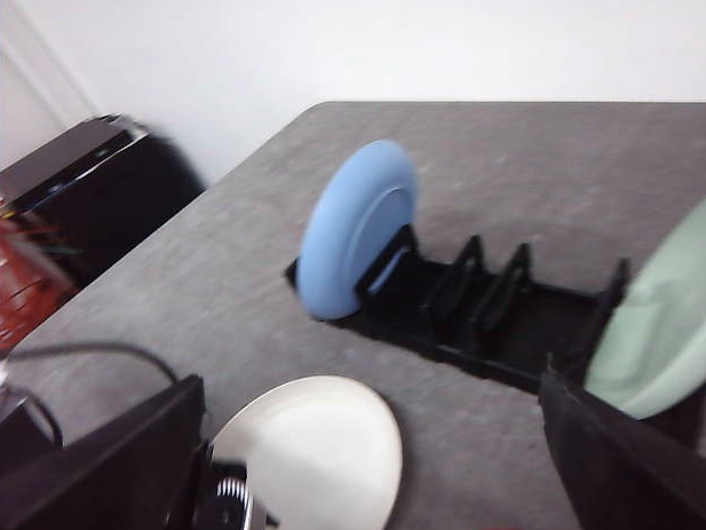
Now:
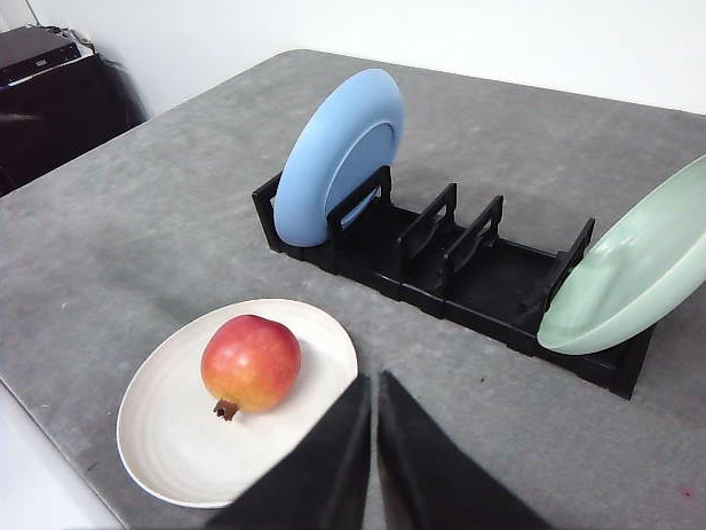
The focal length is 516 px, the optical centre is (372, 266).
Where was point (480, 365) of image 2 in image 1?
[528, 429]
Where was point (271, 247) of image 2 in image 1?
[312, 319]
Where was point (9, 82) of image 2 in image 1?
[76, 177]
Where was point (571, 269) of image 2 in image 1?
[612, 311]
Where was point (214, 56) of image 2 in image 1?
[250, 120]
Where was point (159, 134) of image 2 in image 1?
[204, 212]
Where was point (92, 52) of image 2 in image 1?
[144, 133]
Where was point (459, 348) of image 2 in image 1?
[505, 411]
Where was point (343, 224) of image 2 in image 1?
[373, 290]
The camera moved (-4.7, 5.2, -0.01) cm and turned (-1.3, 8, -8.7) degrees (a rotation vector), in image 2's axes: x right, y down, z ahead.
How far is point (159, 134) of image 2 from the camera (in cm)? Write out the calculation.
Same point in image 1: (204, 212)
Lens distortion: small
With the camera's turn undone = (204, 212) rotated by (1.3, -8, 8.7) degrees = (131, 165)
Parallax in y = 165 - 134 = 31 px
Pixels from centre = 165 - 266 = -101 px
Depth = (focal length × move down - pixels from centre × move ahead) / parallax = (516 × 5.2 - (-101) × (-0.01)) / 31 = (2683.2 - 1.01) / 31 = 2682.19 / 31 = 86.5 cm
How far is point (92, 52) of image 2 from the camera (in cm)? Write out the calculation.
Same point in image 1: (144, 133)
Lens distortion: small
With the camera's turn undone = (144, 133) rotated by (1.3, -8, 8.7) degrees = (76, 69)
Parallax in y = 69 - 52 = 17 px
Pixels from centre = 69 - 266 = -197 px
Depth = (focal length × move down - pixels from centre × move ahead) / parallax = (516 × 5.2 - (-197) × (-0.01)) / 17 = (2683.2 - 1.97) / 17 = 2681.23 / 17 = 157.7 cm
